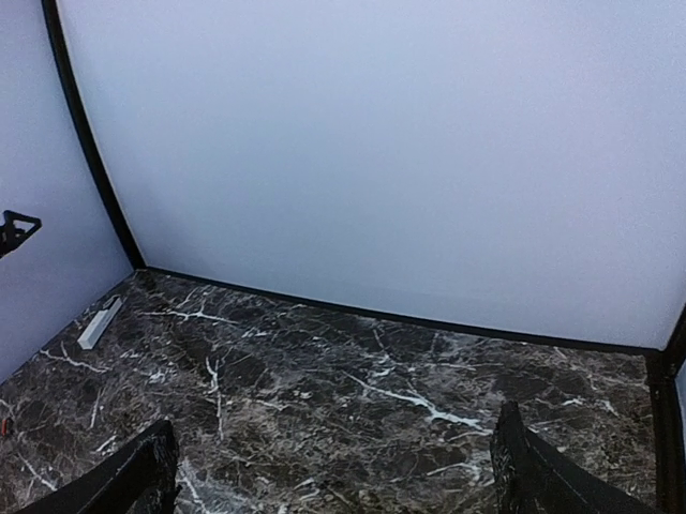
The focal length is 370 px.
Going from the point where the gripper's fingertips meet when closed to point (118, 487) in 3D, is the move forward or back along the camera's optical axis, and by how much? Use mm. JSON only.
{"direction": "back", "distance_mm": 33}

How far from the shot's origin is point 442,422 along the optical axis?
1.272ft

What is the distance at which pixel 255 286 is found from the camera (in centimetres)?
73.6

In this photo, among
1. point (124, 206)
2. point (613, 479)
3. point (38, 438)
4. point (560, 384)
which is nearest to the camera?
point (613, 479)

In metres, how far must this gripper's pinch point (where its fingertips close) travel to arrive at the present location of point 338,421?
0.358

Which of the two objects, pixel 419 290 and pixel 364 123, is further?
pixel 419 290

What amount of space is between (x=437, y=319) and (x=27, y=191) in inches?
36.21

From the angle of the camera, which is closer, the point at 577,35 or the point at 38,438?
the point at 577,35

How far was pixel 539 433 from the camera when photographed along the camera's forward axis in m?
0.339

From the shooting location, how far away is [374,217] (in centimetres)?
51.8

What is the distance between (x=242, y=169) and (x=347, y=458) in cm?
46.1

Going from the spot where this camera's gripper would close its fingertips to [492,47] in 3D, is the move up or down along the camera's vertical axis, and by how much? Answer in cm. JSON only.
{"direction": "up", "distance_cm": 27.9}

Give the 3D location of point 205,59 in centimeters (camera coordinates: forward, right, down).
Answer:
(49.8, -20.1, -31.3)

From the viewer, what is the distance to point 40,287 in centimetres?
69.1

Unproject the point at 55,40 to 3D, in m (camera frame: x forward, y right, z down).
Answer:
(0.604, -0.676, -0.530)

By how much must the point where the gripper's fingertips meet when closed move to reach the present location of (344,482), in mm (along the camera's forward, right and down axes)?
(253, 12, 190)

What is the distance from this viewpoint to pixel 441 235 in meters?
0.481

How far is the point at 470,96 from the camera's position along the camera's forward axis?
14.53 inches

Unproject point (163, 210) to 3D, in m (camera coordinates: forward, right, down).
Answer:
(0.760, -0.380, -0.107)

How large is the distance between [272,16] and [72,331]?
0.769m

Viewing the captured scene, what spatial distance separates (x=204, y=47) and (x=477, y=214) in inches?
18.69

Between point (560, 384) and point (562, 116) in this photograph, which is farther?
point (560, 384)

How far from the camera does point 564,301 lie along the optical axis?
0.438 meters

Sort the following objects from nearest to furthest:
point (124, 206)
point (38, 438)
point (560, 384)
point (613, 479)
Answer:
point (613, 479) → point (560, 384) → point (38, 438) → point (124, 206)

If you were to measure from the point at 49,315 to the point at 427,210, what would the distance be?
2.893 ft

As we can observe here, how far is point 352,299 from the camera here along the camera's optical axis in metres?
0.625

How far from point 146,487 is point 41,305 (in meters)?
0.904
